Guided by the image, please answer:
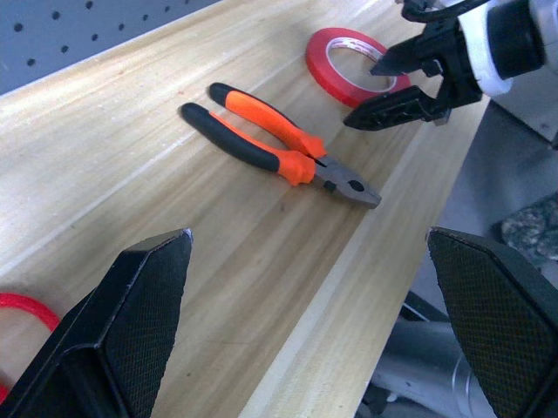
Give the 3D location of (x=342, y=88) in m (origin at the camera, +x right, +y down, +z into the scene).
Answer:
(0.057, -0.114, 0.321)

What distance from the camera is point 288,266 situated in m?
0.223

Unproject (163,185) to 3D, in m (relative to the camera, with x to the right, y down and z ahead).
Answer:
(-0.076, -0.016, 0.224)

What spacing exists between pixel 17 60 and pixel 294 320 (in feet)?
0.835

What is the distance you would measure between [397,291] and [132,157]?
0.665ft

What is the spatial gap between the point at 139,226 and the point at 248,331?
90 mm

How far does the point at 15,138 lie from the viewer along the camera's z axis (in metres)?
0.208

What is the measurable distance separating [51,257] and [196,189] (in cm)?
9.1

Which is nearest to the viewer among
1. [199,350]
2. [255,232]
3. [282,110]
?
[199,350]

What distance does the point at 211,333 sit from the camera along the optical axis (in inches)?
7.45

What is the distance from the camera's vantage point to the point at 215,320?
0.634ft

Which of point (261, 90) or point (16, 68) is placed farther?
point (261, 90)

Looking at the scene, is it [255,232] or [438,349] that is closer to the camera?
[255,232]

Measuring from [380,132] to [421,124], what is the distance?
2.30 inches

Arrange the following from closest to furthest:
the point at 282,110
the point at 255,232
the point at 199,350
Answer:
the point at 199,350 < the point at 255,232 < the point at 282,110

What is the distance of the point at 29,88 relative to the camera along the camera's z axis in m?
0.228

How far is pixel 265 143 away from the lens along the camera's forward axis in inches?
10.70

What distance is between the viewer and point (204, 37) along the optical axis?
1.015 feet

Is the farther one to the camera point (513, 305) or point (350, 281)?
point (350, 281)

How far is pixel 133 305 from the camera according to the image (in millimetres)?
66

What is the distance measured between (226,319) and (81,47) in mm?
236

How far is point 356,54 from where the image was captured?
368 mm

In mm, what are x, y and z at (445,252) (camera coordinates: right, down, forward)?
(45, 12, 94)
